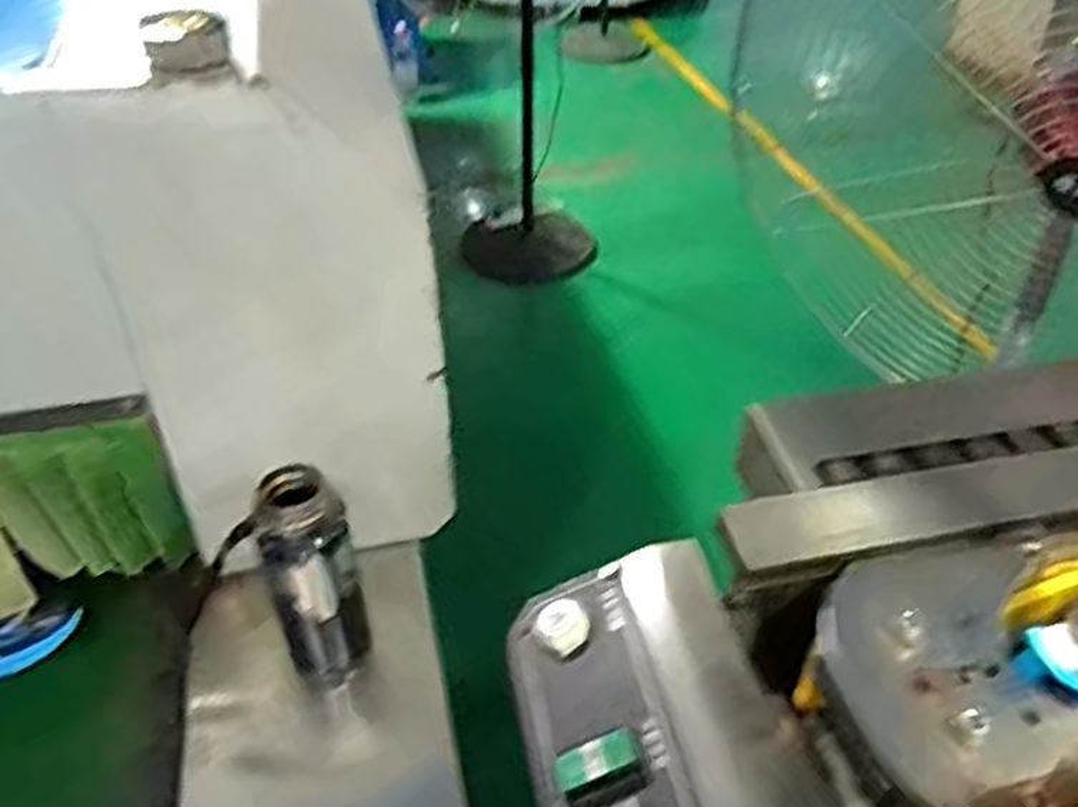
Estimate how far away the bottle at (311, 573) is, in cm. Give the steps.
Opposite edges: (287, 465), (335, 682)
Actual span: about 21.8 cm
Span in pixels = sqrt((335 - 287)^2 + (682 - 465)^2) = 222 px
Focal length: about 920 px
Depth = focal length * actual span / span in pixels = 920 * 21.8 / 222 = 90.3 cm
